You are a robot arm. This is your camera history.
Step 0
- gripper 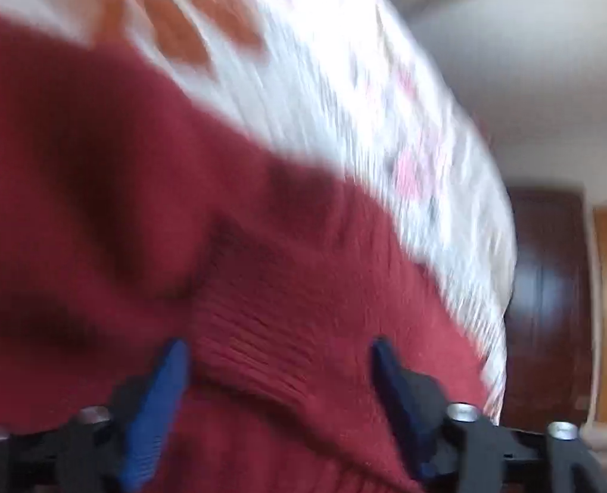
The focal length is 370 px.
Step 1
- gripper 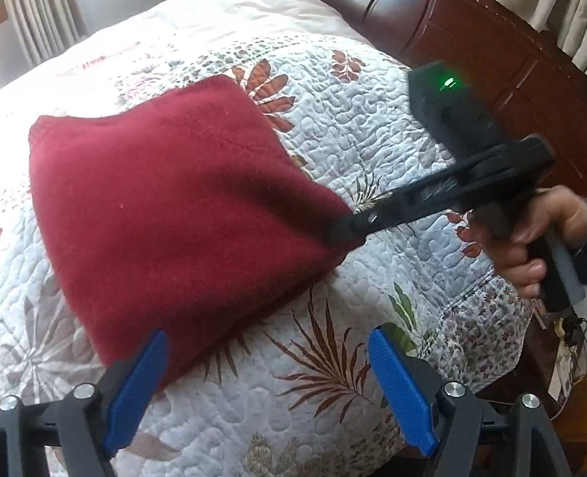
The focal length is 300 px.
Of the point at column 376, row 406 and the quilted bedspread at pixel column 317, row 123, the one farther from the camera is the quilted bedspread at pixel column 317, row 123.
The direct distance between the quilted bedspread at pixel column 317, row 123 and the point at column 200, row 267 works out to 0.303 metres.
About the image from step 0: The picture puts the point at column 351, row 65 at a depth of 0.728 metres.
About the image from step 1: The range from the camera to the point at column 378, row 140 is 0.427 metres.
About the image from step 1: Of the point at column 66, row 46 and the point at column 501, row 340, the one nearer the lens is the point at column 501, row 340.
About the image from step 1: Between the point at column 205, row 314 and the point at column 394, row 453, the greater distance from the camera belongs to the point at column 394, row 453.
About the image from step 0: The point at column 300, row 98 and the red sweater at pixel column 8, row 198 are 0.200 metres apart.
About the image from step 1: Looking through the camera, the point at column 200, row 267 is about 0.196 metres away.
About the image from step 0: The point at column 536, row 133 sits 1.760 metres from the camera.
